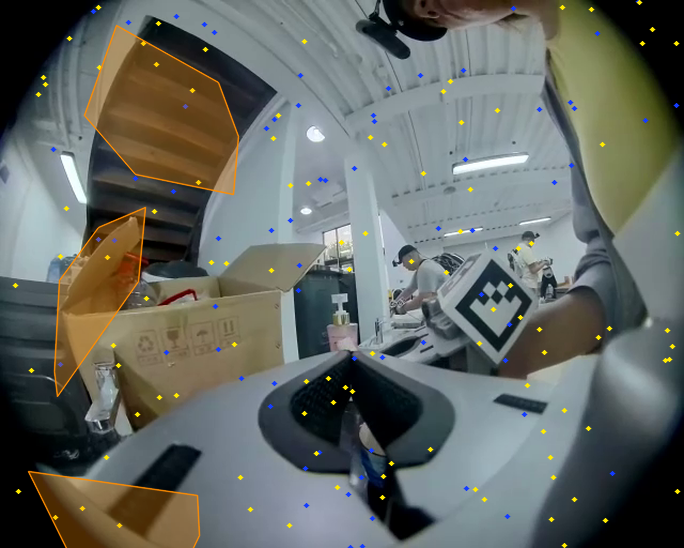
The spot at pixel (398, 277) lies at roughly 5.66 meters from the camera.
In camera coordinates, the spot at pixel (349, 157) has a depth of 1.60 meters.
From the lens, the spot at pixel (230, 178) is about 1.31 meters away.
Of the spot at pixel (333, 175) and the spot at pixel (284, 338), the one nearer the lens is the spot at pixel (284, 338).
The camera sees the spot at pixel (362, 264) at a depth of 1.45 meters.
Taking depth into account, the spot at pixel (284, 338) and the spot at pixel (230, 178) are 1.67 meters apart.
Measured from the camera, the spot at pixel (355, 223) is 1.52 meters away.
